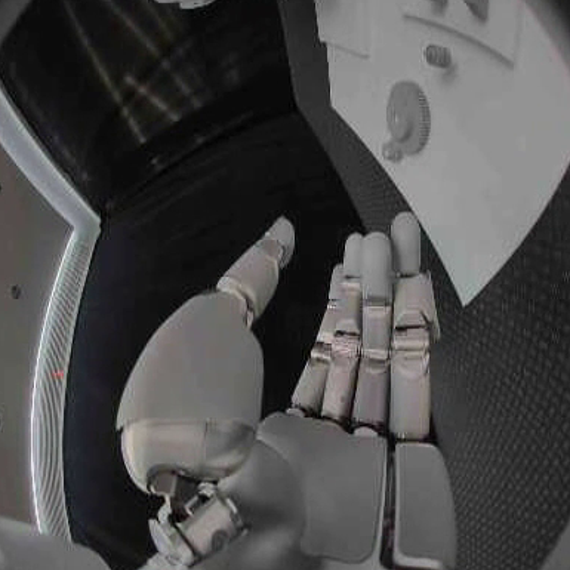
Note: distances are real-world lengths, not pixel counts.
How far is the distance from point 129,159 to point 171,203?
0.524 meters

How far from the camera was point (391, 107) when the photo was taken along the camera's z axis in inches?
6.76

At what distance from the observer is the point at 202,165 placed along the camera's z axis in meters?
1.339

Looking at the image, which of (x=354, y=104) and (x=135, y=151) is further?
(x=135, y=151)

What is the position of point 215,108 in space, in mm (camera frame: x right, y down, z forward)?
(-471, -985, 1146)

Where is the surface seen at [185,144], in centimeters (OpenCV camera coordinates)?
(-75.2, -87.7, 129.4)

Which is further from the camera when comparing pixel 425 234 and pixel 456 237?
pixel 425 234

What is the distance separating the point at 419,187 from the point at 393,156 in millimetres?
48

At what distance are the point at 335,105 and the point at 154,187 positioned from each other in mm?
1596

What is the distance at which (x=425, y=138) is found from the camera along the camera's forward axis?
15.4cm

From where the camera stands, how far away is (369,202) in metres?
0.361

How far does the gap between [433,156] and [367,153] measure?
169 millimetres

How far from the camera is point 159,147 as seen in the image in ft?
3.969

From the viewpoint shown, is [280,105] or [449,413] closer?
[449,413]

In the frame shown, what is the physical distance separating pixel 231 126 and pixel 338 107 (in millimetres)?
1267

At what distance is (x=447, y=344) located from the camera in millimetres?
196

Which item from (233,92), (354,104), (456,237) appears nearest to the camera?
(456,237)

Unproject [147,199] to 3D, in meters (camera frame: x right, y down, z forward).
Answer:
(-1.103, -0.571, 1.340)

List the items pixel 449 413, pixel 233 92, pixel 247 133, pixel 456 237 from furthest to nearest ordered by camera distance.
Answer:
pixel 247 133 → pixel 233 92 → pixel 449 413 → pixel 456 237

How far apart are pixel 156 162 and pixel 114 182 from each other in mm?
413

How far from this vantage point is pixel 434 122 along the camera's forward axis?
134mm

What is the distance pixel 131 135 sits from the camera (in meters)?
1.028

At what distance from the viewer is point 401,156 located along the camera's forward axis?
0.677 ft
